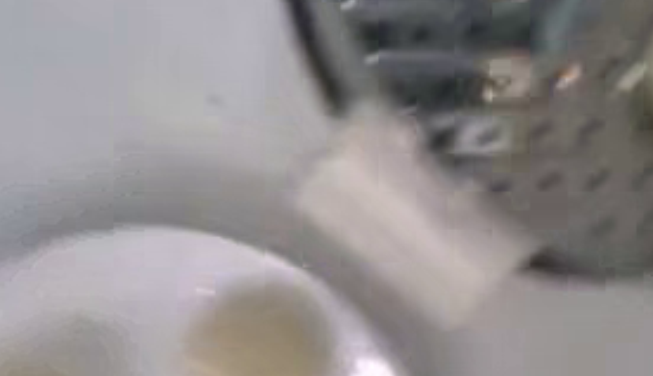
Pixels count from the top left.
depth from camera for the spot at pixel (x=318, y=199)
289 millimetres
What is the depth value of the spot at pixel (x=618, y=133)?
350 millimetres
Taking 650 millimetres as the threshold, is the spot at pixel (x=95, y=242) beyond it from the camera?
No
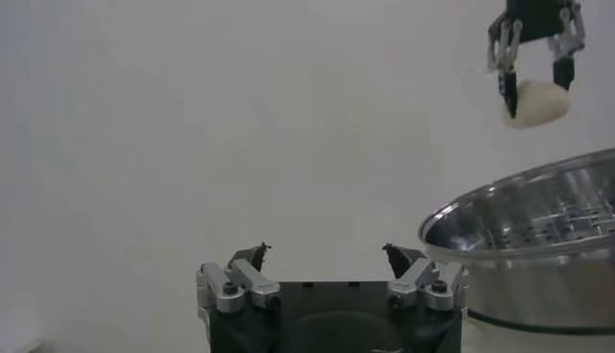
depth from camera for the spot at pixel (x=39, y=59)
563 millimetres
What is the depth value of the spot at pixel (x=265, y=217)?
616 millimetres
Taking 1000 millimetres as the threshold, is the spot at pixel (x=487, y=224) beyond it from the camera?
No
